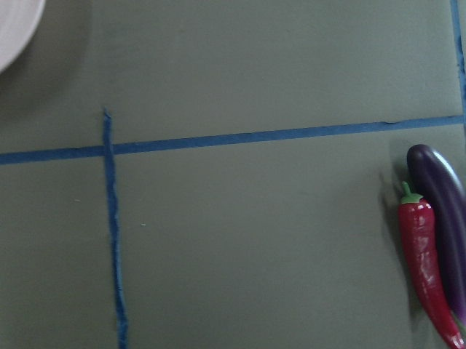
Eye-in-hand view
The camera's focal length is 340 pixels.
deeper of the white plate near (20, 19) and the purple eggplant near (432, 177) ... The purple eggplant.
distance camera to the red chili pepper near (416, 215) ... 0.345 meters.
